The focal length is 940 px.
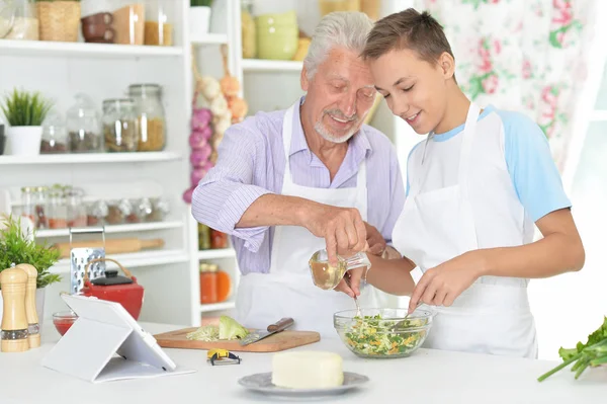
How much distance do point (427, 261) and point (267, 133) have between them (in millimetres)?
645

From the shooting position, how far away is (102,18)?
369 cm

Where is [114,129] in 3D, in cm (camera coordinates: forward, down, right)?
(376, -29, -75)

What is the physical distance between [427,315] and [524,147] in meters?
0.48

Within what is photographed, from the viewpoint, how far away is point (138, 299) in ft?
8.48

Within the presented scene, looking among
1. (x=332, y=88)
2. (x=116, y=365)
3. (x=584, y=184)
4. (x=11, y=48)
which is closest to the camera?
(x=116, y=365)

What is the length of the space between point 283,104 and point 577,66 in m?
1.31

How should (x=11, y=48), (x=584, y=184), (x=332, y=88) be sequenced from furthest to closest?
1. (x=584, y=184)
2. (x=11, y=48)
3. (x=332, y=88)

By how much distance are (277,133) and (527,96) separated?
156 cm

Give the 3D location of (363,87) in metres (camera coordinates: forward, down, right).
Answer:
(2.67, -0.32, 0.17)

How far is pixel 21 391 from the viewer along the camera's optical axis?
1848 mm

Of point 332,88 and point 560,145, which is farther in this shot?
point 560,145

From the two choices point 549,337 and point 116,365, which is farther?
point 549,337

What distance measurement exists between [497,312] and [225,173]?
0.82 m

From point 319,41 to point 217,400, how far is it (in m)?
1.32

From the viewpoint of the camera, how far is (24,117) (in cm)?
354

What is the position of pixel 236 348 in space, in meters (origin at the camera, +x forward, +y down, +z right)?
(2.20, 0.34, -0.16)

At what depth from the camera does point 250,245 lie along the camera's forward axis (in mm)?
2596

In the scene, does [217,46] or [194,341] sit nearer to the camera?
[194,341]

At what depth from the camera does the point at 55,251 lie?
262 centimetres

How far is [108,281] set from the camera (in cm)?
257

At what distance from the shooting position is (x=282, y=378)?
5.54ft

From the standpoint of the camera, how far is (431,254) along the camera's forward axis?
95.7 inches
